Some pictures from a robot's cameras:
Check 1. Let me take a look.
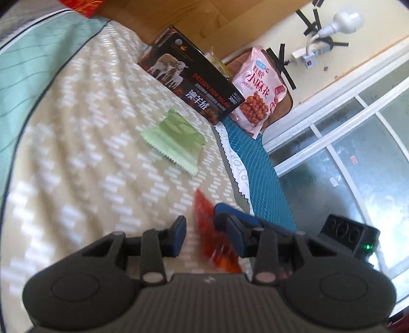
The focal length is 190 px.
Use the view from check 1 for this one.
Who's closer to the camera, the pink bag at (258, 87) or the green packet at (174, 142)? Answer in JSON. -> {"estimate": "green packet"}
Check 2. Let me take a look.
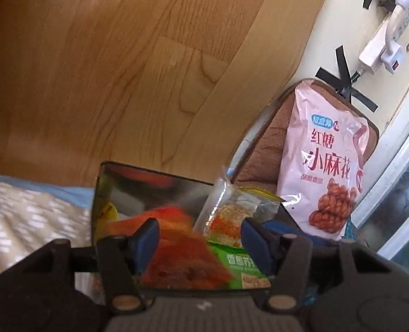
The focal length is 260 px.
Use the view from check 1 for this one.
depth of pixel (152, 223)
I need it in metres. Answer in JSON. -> {"estimate_m": 0.139}
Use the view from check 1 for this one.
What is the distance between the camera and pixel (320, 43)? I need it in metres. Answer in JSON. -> {"estimate_m": 0.432}
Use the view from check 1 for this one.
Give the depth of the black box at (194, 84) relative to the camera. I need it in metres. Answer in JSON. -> {"estimate_m": 0.303}
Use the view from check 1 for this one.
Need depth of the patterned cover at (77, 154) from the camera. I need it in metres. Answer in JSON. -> {"estimate_m": 0.109}
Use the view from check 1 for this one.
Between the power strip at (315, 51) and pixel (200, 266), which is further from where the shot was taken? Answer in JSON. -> {"estimate": "power strip at (315, 51)"}
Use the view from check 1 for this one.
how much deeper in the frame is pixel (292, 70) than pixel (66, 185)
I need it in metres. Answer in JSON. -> {"estimate_m": 0.478}
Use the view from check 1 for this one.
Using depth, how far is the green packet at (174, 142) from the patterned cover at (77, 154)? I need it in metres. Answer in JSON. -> {"estimate_m": 0.093}
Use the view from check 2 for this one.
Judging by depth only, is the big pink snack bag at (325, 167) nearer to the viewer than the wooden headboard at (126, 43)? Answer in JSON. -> {"estimate": false}
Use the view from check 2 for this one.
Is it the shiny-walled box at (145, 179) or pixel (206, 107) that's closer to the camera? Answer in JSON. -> {"estimate": "shiny-walled box at (145, 179)"}
